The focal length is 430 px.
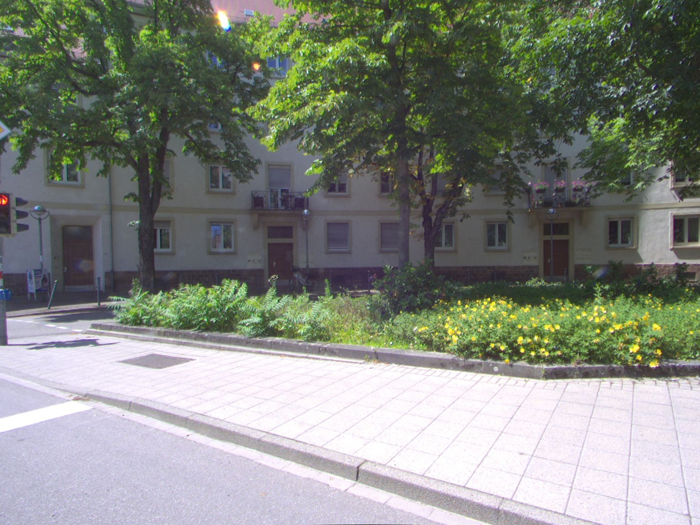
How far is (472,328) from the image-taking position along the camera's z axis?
18.5 feet

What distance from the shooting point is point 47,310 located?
50.3 ft

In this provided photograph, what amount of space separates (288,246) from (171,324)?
15.0 m

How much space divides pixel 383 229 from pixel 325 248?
11.4ft

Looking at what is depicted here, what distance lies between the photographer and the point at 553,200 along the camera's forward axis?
922 inches

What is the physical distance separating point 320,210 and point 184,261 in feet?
24.6

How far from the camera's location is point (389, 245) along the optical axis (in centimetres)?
2442

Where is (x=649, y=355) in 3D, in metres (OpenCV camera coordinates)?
(3.34, 1.00, 4.65)

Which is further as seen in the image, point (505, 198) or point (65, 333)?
point (505, 198)

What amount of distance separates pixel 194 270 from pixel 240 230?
307 centimetres

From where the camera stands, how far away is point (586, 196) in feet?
75.1

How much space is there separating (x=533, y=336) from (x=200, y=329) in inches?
245

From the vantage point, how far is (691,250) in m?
21.3

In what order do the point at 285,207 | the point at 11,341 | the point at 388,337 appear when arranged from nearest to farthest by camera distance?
the point at 388,337 → the point at 11,341 → the point at 285,207

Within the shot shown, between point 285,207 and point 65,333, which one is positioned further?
point 285,207

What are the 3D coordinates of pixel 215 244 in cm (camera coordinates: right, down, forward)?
(-715, -93, 2318)

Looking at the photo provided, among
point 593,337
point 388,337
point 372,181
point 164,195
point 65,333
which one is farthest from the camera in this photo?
point 372,181

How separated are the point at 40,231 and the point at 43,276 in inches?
122

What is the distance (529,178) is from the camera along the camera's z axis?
2358 cm

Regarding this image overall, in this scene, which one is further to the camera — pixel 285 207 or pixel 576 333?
pixel 285 207

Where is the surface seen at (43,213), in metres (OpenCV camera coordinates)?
(-12.29, -1.87, 17.75)

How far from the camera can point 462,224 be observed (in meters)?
24.1

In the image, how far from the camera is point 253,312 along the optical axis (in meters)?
7.77
